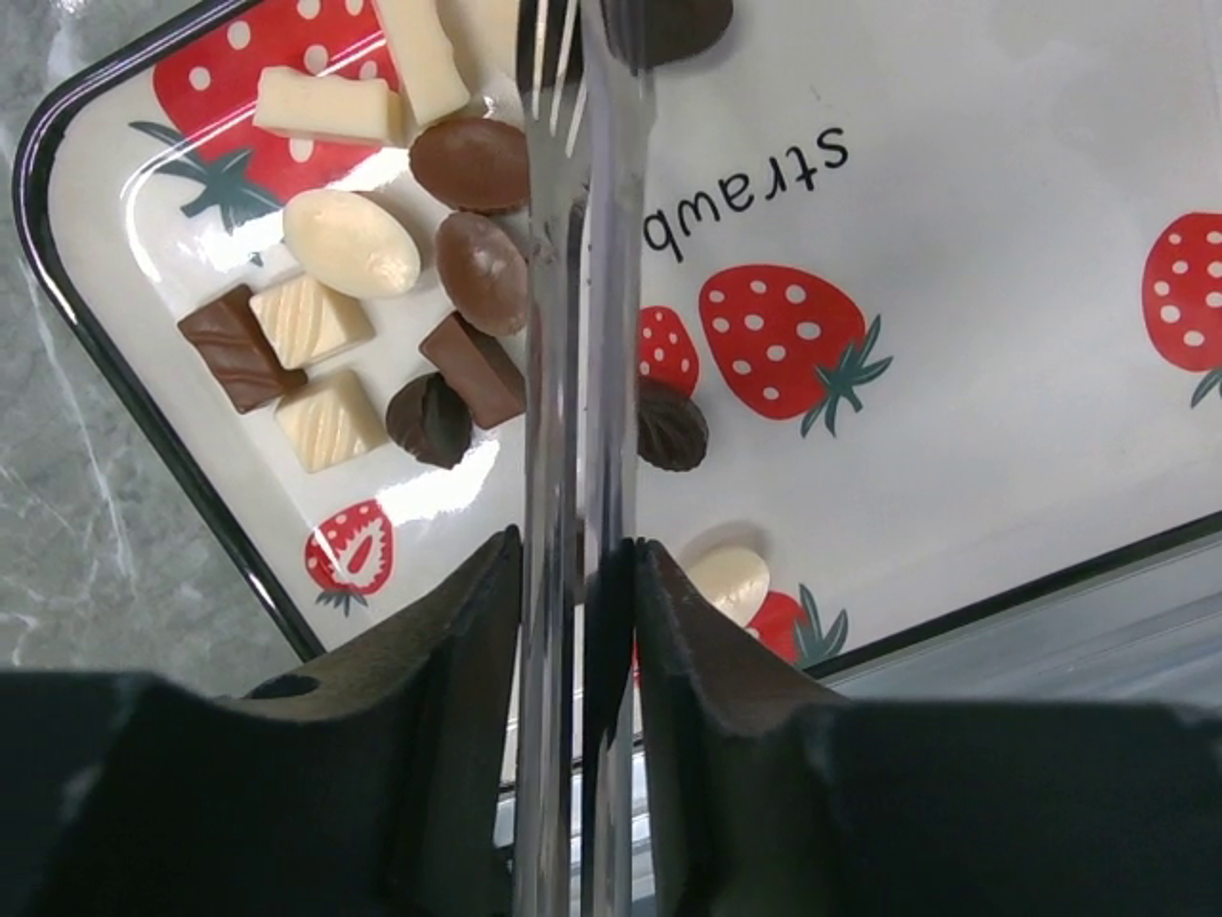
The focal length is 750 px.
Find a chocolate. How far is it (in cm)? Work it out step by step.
Position in the image: (222, 329)
Edges: (210, 303), (272, 397)
Apparent size = sqrt((272 - 210)^2 + (397 - 303)^2) = 113 px
Physical size ≈ 3.2 cm
Distance = focal length * physical size / apparent size = 750 * 3.2 / 113 = 21.2 cm
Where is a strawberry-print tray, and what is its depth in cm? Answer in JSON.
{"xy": [930, 304], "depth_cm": 23.3}
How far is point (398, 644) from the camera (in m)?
0.089
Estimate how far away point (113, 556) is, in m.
0.268
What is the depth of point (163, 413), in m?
0.235
